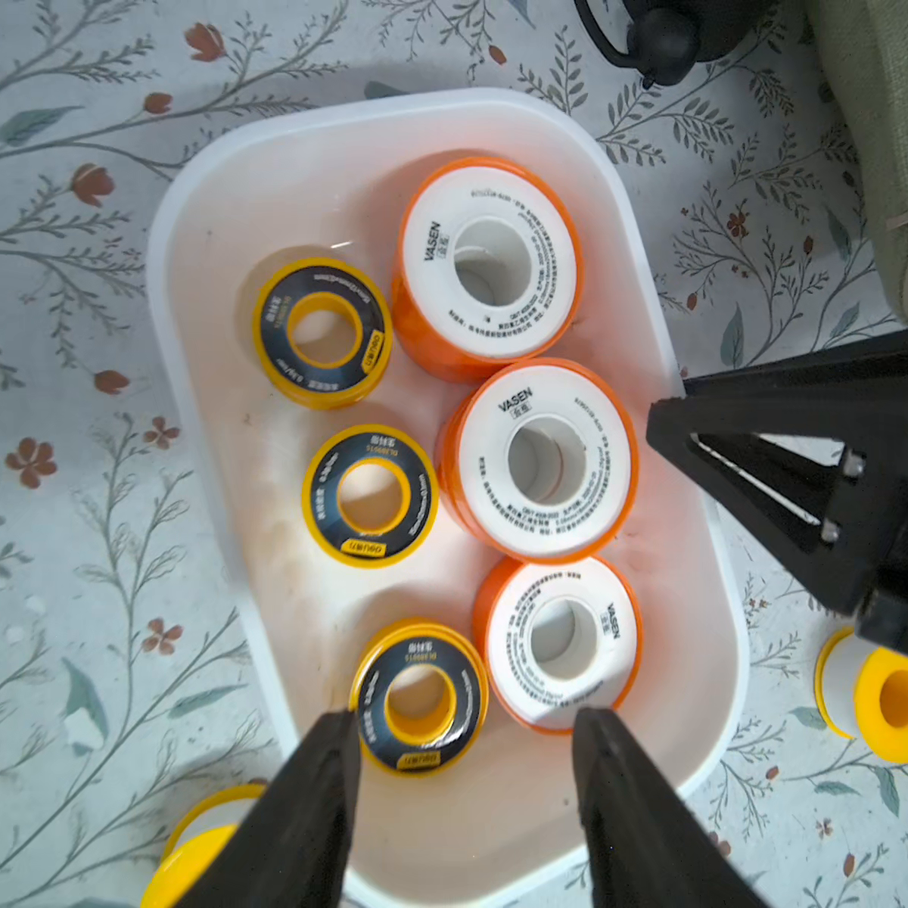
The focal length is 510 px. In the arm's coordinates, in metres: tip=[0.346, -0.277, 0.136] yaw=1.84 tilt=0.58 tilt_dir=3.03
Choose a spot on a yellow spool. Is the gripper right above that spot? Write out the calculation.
Yellow spool: at (875, 707)
Spot straight below the gripper: (411, 593)
Gap right in the picture ≈ 0.235 m
Gap up in the picture ≈ -0.064 m
Picture right, in the arm's axes = (cos(yaw), sin(yaw)) = (cos(1.84), sin(1.84)) = (-0.266, 0.964)
Picture up, in the arm's axes = (-sin(yaw), cos(yaw)) = (-0.964, -0.266)
Move = gap right × picture right + gap up × picture up = 0.235 × (-0.266, 0.964) + (-0.064) × (-0.964, -0.266) = (-0.001, 0.244) m
Target = tip + move = (0.346, -0.277) + (-0.001, 0.244) = (0.345, -0.033) m
Length of the move = √((-0.001)² + 0.244²) = 0.244 m
Lined up (within 0.02 m)? 0.244 ≥ 0.02, so no
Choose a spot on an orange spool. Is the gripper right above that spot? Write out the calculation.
Orange spool: at (487, 259)
Spot straight below the gripper: (411, 593)
Gap right in the picture ≈ 0.027 m
Gap up in the picture ≈ 0.127 m
Picture right, in the arm's axes = (cos(yaw), sin(yaw)) = (cos(1.84), sin(1.84)) = (-0.266, 0.964)
Picture up, in the arm's axes = (-sin(yaw), cos(yaw)) = (-0.964, -0.266)
Move = gap right × picture right + gap up × picture up = 0.027 × (-0.266, 0.964) + 0.127 × (-0.964, -0.266) = (-0.130, -0.008) m
Target = tip + move = (0.346, -0.277) + (-0.130, -0.008) = (0.216, -0.285) m
Length of the move = √((-0.130)² + (-0.008)²) = 0.130 m
Lined up (within 0.02 m)? 0.130 ≥ 0.02, so no
